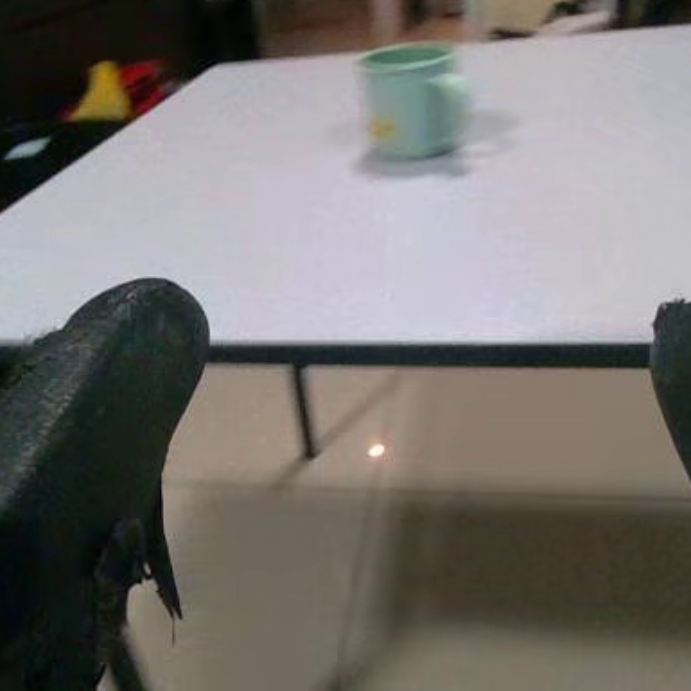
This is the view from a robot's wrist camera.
| breadth of the mug | 76 mm. |
